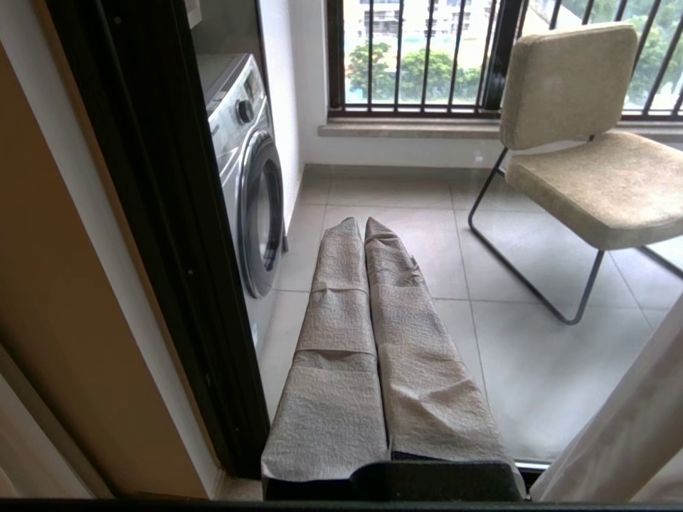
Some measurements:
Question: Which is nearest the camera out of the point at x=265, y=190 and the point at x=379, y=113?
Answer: point at x=265, y=190

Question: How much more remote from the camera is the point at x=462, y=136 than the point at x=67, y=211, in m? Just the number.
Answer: 1.52

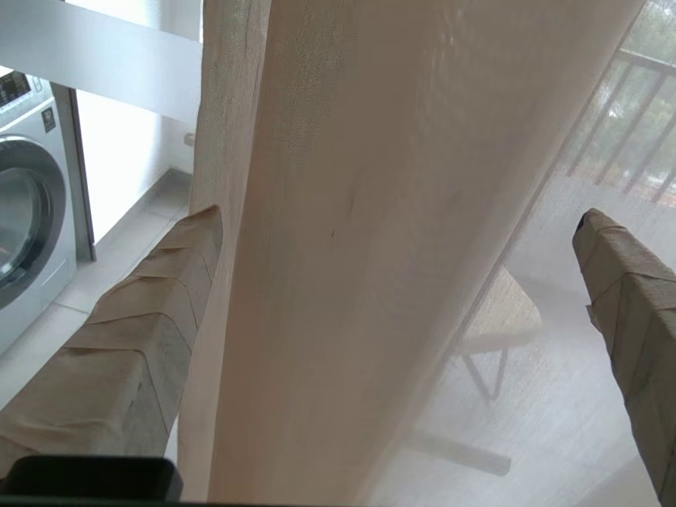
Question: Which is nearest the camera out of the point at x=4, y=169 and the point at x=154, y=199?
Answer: point at x=4, y=169

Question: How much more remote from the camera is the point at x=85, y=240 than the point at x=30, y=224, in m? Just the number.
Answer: 0.32

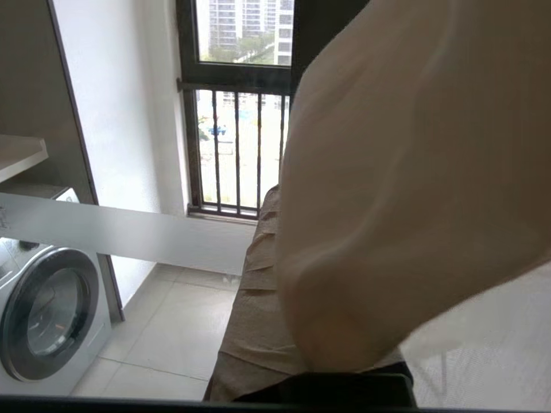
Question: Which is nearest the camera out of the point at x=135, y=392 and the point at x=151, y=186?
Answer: point at x=135, y=392

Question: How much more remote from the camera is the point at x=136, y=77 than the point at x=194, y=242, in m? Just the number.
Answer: 1.32

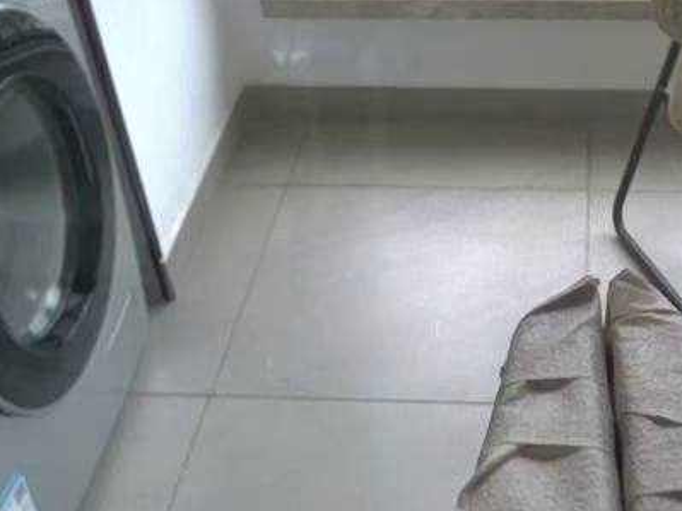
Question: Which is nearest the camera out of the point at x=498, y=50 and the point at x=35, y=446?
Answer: point at x=35, y=446

